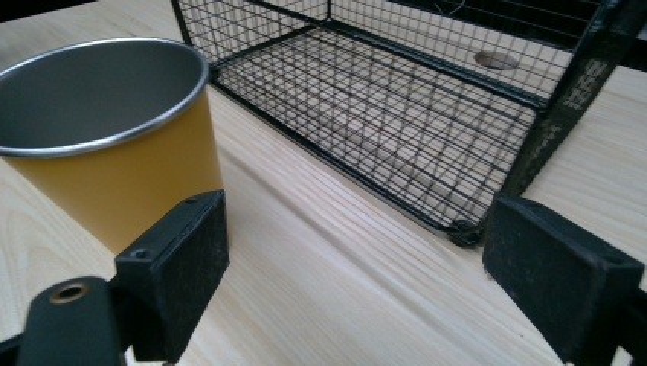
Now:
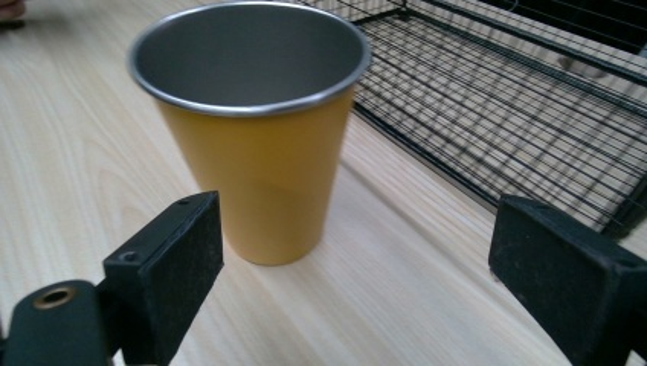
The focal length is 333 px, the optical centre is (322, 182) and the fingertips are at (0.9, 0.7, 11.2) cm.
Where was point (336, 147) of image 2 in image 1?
[210, 159]
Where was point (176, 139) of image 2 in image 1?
[38, 188]
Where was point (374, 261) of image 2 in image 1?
[280, 271]
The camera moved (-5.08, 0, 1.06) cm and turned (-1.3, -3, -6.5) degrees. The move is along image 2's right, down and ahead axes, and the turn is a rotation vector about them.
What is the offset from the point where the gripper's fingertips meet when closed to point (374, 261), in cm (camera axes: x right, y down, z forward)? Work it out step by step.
In image 1: (280, 271)
Lens distortion: small
With the camera's turn undone = (280, 271) rotated by (1.3, 3, 6.5) degrees = (289, 258)
Shift in x = 289 - 374 = -85 px
Pixels from centre = 289 - 322 = -33 px
Depth = (focal length · move right - pixels from centre · move ahead) / shift = (333 · (-5.08) - (-33) · 1.06) / (-85) = (-1691.64 - (-34.98)) / (-85) = -1656.66 / (-85) = 19.5 cm
Right of the camera = (x - centre x) · depth / focal length = (374 - 322) · 19.5 / 333 = 3.0 cm
Down from the camera = (y - centre y) · depth / focal length = (261 - 182) · 19.5 / 333 = 4.6 cm
Offset = (right, down, depth) - fingertips = (3.0, 4.6, 19.5) - (0.9, 0.7, 11.2) = (2.1, 3.9, 8.3) cm
Between the fingers? no
